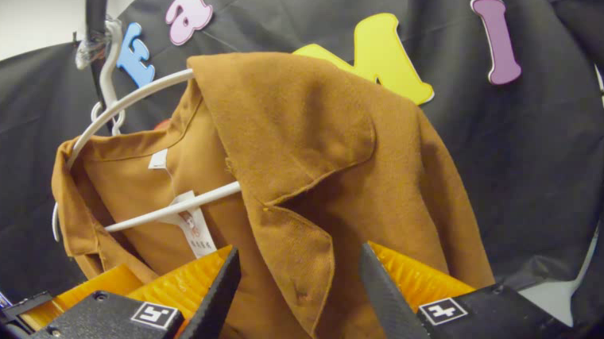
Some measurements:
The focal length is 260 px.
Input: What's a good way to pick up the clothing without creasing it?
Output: Lift it by the hanger
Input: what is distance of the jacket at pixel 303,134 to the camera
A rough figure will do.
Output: 130 millimeters from the camera.
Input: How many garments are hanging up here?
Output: One
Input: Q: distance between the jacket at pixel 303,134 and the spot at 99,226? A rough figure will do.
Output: Estimated: 191 millimeters.
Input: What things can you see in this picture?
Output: A brown jacket, a white hanger, colourful letters, black fabric and gripper fingers
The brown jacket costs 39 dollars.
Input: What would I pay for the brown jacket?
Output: 39 dollars
